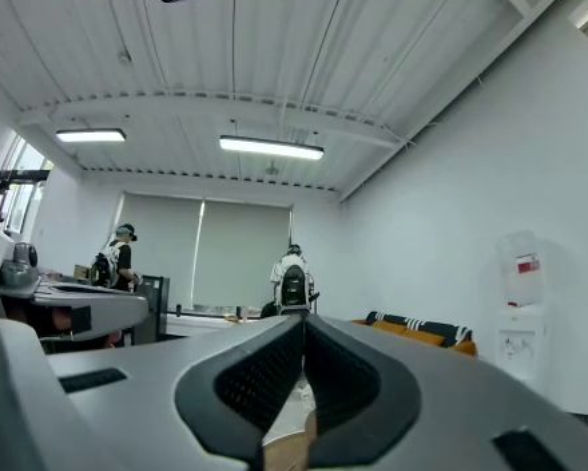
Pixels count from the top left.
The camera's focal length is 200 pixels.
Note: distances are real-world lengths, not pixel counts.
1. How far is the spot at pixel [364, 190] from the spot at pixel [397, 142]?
116 centimetres
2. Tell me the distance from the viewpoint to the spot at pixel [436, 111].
It's 148 centimetres away.
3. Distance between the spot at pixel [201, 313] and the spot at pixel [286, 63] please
Straight line: 370 centimetres.
